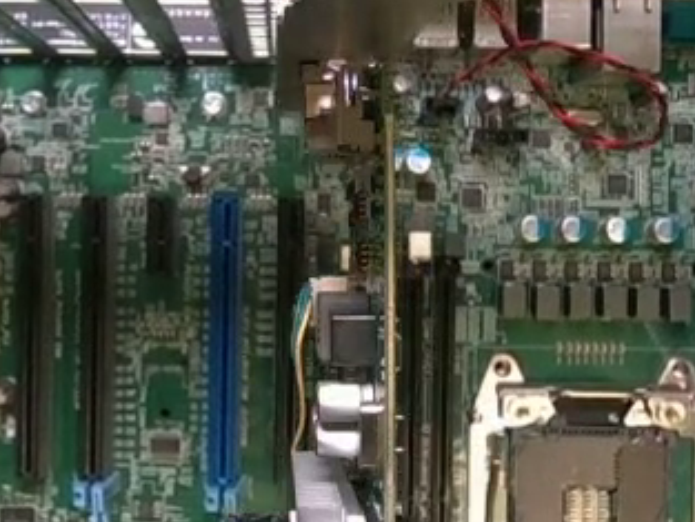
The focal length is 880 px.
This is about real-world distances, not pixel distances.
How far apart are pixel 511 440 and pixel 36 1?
19.3 centimetres

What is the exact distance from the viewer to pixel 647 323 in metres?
0.29

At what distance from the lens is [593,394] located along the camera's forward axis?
0.28 metres

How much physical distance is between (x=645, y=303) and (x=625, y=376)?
0.03 m

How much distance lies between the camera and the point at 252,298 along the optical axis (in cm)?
28.0

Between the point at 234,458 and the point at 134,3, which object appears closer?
the point at 134,3

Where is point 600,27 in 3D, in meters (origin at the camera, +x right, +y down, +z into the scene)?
(0.073, -0.068, 0.258)

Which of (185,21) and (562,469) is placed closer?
(185,21)

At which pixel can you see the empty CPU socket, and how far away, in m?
(582, 507), 0.289 m

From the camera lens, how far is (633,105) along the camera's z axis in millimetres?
287

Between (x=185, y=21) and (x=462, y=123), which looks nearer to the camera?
(x=185, y=21)

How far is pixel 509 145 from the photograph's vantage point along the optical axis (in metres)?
0.28

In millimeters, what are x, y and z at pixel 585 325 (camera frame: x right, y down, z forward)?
(75, 20, 288)

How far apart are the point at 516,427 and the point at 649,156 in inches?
3.79

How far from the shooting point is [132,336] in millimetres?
279

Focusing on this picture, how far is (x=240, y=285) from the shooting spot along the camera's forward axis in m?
0.28

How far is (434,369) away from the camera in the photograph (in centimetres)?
28.3

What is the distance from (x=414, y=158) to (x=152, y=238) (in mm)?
86
